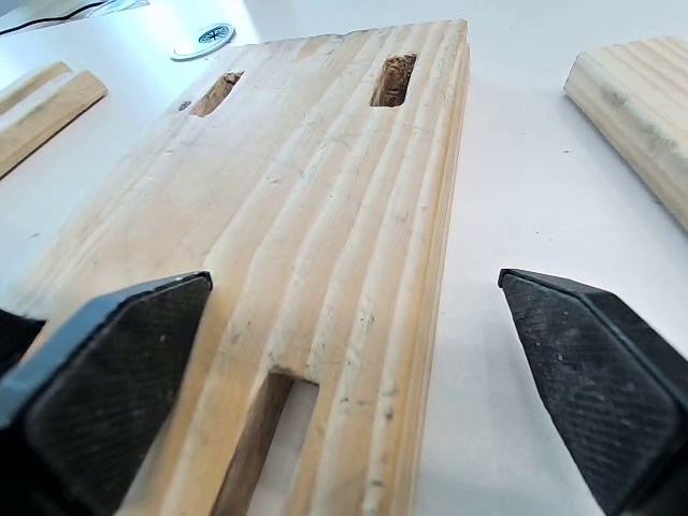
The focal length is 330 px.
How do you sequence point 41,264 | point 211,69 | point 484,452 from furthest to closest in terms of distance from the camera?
point 211,69, point 41,264, point 484,452

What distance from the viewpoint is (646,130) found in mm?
122

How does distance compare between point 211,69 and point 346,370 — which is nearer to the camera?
point 346,370

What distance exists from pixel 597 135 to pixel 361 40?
0.420 ft

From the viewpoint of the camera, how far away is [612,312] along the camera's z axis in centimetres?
6.2

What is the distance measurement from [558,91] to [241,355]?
196 mm

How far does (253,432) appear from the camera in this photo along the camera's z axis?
8.1 centimetres

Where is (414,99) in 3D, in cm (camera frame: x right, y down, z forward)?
(2.6, -6.9, 13.3)

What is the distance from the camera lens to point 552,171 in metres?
0.142

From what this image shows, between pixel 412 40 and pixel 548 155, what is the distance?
0.296 ft

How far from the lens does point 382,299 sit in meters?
0.089

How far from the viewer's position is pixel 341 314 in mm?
89

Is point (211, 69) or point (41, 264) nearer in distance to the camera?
point (41, 264)

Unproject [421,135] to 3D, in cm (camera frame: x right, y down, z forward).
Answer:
(2.7, -5.0, 12.2)

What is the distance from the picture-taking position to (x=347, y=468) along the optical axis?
6.9cm

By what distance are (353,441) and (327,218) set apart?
6.7cm

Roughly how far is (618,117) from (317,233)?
0.134 metres

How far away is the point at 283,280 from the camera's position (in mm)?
99

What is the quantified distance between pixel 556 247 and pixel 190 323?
12.4cm

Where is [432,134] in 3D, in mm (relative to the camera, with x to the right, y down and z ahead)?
(31, -50, 122)

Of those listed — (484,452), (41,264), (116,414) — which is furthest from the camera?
(41,264)

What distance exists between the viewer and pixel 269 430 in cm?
8.5

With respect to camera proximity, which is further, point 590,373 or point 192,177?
point 192,177
